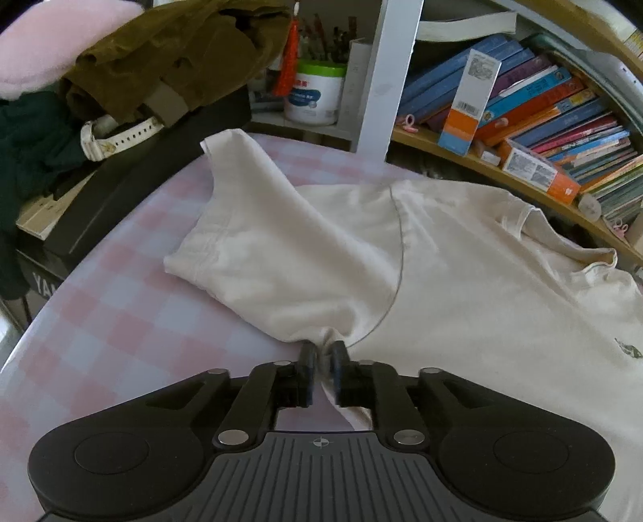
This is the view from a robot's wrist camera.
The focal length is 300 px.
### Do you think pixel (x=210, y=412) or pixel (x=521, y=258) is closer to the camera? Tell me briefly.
Pixel (x=210, y=412), I think.

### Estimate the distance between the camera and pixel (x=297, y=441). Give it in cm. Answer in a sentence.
I'd estimate 5.8cm.

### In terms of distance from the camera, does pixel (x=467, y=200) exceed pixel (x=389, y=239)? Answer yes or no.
yes

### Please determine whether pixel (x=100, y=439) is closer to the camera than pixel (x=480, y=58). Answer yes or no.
yes

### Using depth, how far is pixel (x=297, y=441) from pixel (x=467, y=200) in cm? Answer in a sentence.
I get 32.4cm.

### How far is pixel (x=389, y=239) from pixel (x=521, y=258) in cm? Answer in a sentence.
They're about 15.5cm apart.

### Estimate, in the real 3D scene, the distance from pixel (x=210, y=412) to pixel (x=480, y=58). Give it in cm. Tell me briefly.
Roughly 40.7cm.

